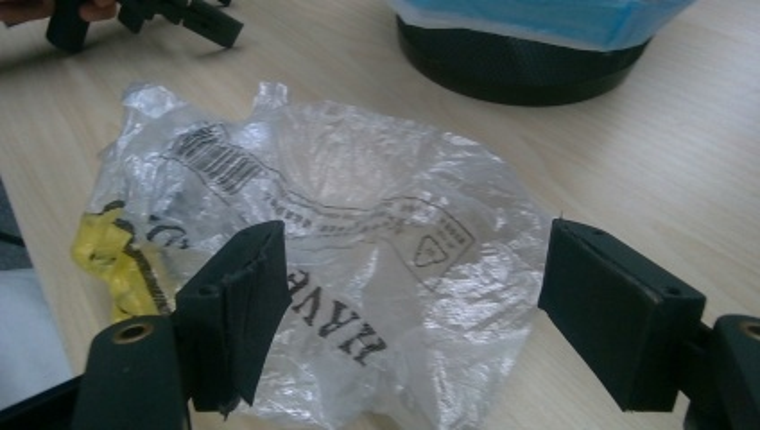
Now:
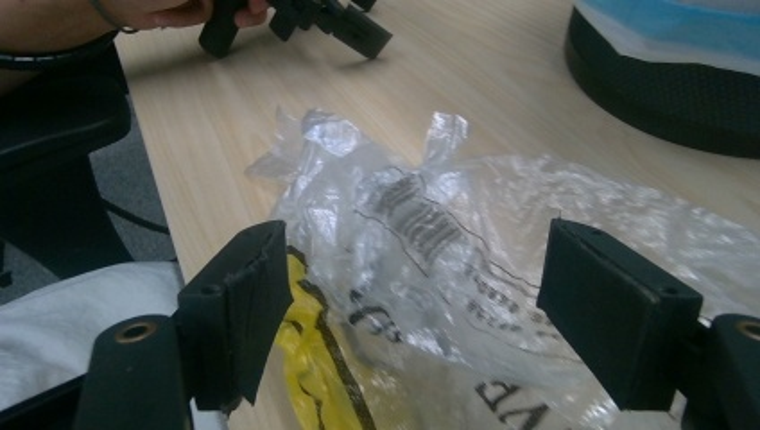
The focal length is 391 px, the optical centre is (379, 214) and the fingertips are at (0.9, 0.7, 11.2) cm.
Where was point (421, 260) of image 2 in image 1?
[221, 191]
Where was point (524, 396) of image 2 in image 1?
[308, 286]
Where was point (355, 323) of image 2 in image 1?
[151, 239]
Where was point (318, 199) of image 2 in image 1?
[138, 156]
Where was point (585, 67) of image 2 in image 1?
[407, 43]
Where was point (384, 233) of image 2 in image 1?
[182, 169]
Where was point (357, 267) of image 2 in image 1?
[156, 197]
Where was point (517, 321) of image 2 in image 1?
[307, 232]
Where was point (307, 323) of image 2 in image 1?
[120, 253]
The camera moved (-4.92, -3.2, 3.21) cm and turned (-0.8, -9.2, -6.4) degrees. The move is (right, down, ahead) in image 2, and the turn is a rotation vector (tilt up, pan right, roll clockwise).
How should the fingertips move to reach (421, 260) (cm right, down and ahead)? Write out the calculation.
Same point in image 1: (221, 191)
Lens distortion: small
With the camera's turn undone = (221, 191) rotated by (0.8, 9.2, 6.4) degrees = (293, 174)
Parallax in x = 293 - 421 = -128 px
Pixels from centre = 293 - 379 = -86 px
Depth = (focal length × move right - pixels from centre × move ahead) / parallax = (391 × (-4.92) - (-86) × 3.21) / (-128) = (-1923.72 - (-276.06)) / (-128) = -1647.66 / (-128) = 12.9 cm
Right of the camera = (x - centre x) × depth / focal length = (421 - 379) × 12.9 / 391 = 1.4 cm
Down from the camera = (y - centre y) × depth / focal length = (260 - 214) × 12.9 / 391 = 1.5 cm
From the fingertips = (right, down, depth) - fingertips = (1.4, 1.5, 12.9) - (0.9, 0.7, 11.2) = (0.5, 0.8, 1.7) cm
Between the fingers? maybe
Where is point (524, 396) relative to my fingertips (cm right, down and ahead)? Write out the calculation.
Same point in image 1: (308, 286)
Lens distortion: small
With the camera's turn undone = (308, 286) rotated by (0.8, 9.2, 6.4) degrees = (364, 274)
Parallax in x = 364 - 524 = -160 px
Pixels from centre = 364 - 379 = -15 px
Depth = (focal length × move right - pixels from centre × move ahead) / parallax = (391 × (-4.92) - (-15) × 3.21) / (-160) = (-1923.72 - (-48.15)) / (-160) = -1875.57 / (-160) = 11.7 cm
Right of the camera = (x - centre x) × depth / focal length = (524 - 379) × 11.7 / 391 = 4.3 cm
Down from the camera = (y - centre y) × depth / focal length = (396 - 214) × 11.7 / 391 = 5.4 cm
From the fingertips = (right, down, depth) - fingertips = (4.3, 5.4, 11.7) - (0.9, 0.7, 11.2) = (3.4, 4.7, 0.5) cm
Between the fingers? no
